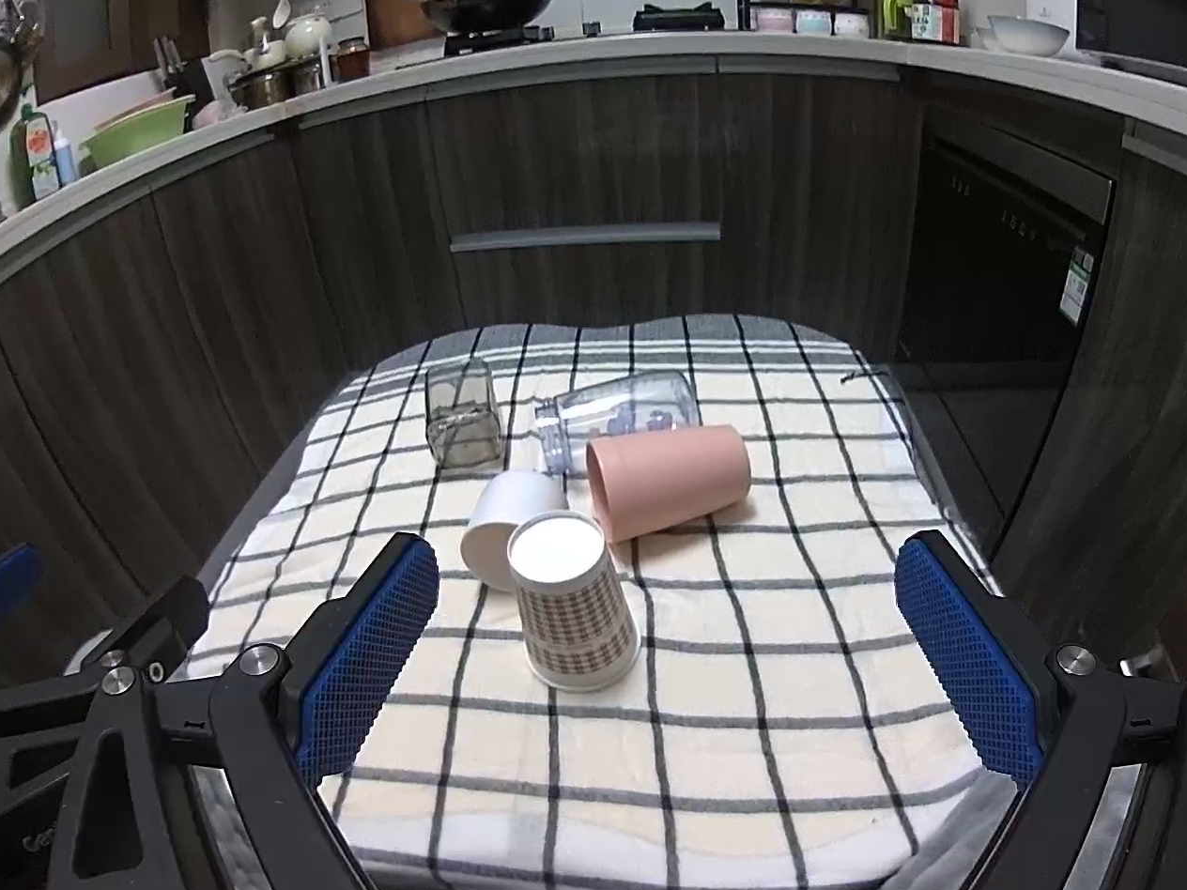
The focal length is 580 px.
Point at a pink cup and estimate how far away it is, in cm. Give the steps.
Pixel: (649, 482)
Edges: (664, 430), (675, 524)
Apparent size = sqrt((675 - 664)**2 + (524 - 430)**2) = 95 px
Actual size ~ 6.4 cm
Distance = focal length * actual size / apparent size = 580 * 6.4 / 95 = 39.1 cm
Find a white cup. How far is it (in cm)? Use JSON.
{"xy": [514, 498], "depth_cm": 35.1}
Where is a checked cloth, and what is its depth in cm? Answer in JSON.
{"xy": [779, 748], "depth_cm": 26.0}
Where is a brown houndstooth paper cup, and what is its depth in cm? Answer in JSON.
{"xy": [581, 638], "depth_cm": 27.9}
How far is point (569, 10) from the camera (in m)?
1.374
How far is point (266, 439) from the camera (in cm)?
103.3
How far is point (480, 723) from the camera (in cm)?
27.5
